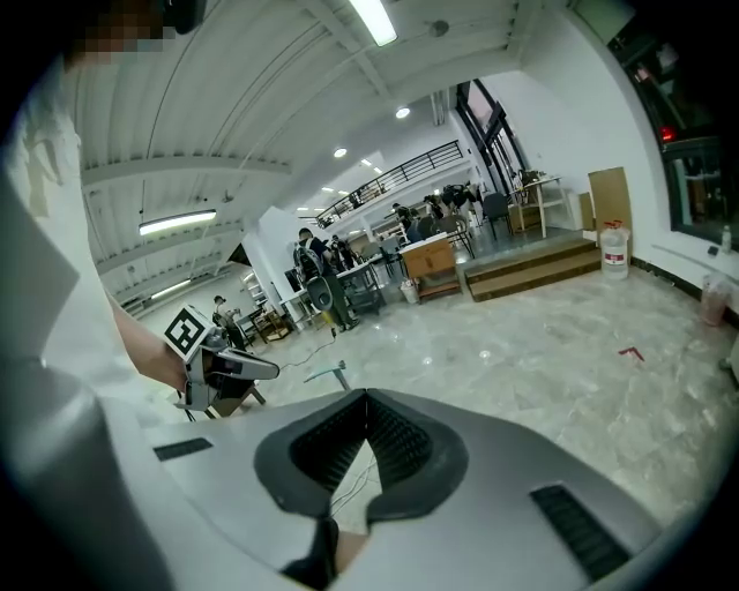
In this picture, how far from the camera is the surface at (489, 244)? I need it in m. Round it.

It's about 2.6 metres away.

the depth at the surface at (215, 252)? I need it in m. Round it.

I'd say 3.4 metres.

What's the as-the-crow-flies distance from the surface at (318, 346) to the surface at (412, 224)? I need it in m. Round it.

Close to 2.4 metres.

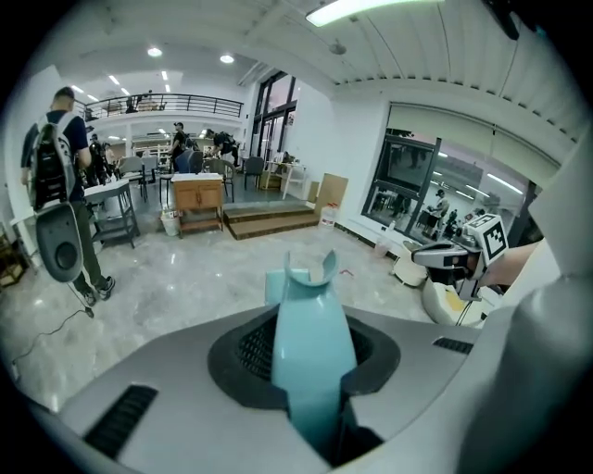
In this picture, how far from the camera is the surface at (368, 142)? I need it in m. Round it.

It's about 2.0 metres away.

the depth at the surface at (309, 151)? I need it in m. Round it.

I'd say 3.0 metres.

What's the as-the-crow-flies distance from the surface at (223, 174) to the surface at (207, 187)? I need it in m. Round it.

Close to 0.8 metres.

